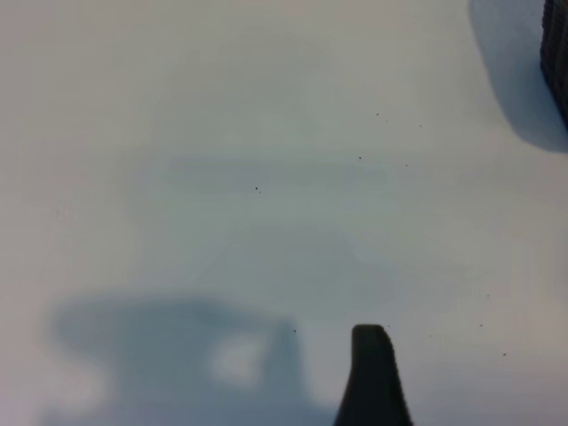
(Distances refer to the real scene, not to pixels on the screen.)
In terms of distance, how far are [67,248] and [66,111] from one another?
0.103m

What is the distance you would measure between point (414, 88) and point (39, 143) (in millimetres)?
265

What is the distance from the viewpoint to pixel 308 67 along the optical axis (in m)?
0.345

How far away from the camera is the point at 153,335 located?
0.851 ft

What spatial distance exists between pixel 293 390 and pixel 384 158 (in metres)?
0.159

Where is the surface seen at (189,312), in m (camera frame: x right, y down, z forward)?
(-0.058, 0.064, 0.265)

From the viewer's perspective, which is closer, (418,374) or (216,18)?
(418,374)

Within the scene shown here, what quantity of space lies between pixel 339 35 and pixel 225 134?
12.4cm

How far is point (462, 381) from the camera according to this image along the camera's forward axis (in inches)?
9.95

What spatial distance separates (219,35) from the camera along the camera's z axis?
1.166 ft

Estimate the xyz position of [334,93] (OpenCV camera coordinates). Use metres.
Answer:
(0.032, -0.079, 0.335)

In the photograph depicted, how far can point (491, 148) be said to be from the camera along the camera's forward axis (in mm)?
319

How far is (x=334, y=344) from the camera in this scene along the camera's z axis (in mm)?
259

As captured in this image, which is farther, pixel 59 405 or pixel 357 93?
pixel 357 93

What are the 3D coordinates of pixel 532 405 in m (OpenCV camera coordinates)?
(0.131, 0.110, 0.249)

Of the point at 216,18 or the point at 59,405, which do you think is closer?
the point at 59,405

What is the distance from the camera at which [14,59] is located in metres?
0.341

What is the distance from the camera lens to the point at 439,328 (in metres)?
0.264

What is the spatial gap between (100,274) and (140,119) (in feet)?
0.366

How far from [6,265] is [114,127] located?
11.0 cm

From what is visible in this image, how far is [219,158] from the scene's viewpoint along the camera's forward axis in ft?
1.014
